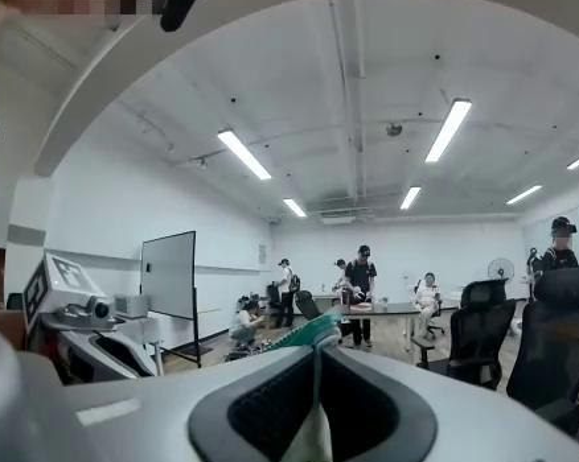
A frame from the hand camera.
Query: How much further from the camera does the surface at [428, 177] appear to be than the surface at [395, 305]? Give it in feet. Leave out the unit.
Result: 5.8
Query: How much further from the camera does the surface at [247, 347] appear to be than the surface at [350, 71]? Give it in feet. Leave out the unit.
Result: 3.4
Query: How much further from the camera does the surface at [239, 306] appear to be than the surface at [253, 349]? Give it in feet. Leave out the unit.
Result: 6.4
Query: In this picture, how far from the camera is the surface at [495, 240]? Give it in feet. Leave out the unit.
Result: 13.2
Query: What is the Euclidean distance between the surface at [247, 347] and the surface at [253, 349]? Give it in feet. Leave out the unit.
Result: 0.3
